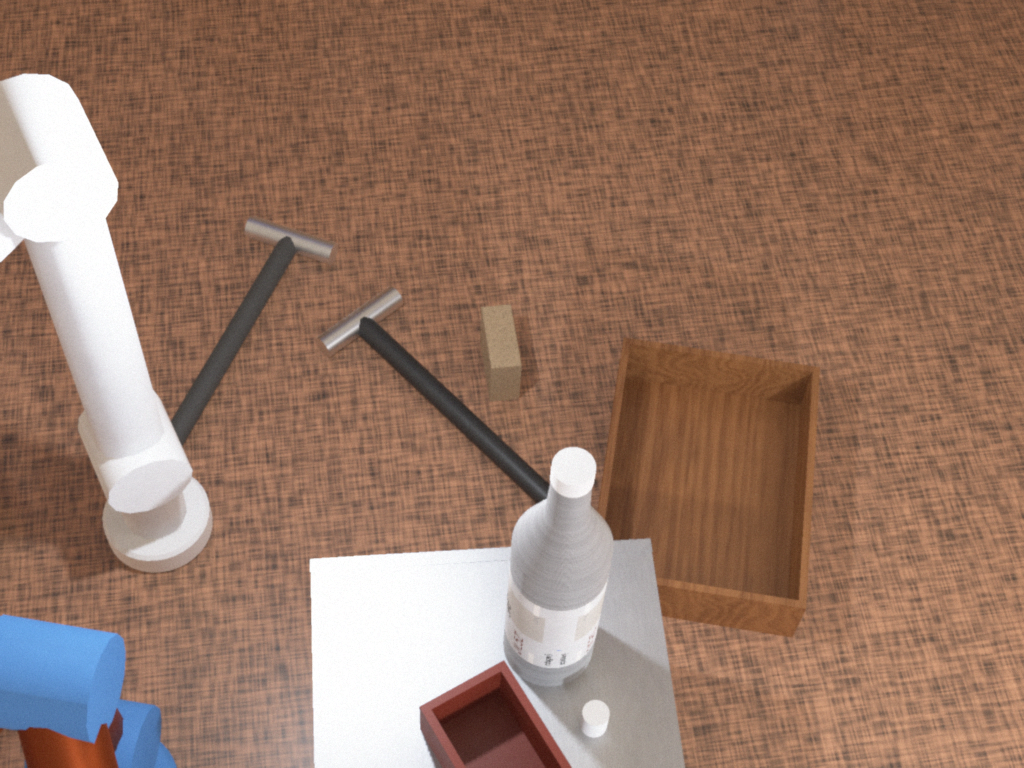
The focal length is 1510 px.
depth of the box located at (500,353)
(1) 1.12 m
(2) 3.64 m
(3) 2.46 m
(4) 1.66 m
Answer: 4
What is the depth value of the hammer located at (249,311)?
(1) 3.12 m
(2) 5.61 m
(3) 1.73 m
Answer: 3
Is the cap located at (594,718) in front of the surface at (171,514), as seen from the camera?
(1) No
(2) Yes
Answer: 2
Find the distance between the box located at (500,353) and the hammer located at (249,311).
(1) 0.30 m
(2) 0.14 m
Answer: 1
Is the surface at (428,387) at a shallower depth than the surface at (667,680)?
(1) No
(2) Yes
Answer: 1
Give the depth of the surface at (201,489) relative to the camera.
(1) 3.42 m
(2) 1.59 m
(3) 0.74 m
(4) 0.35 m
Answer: 2
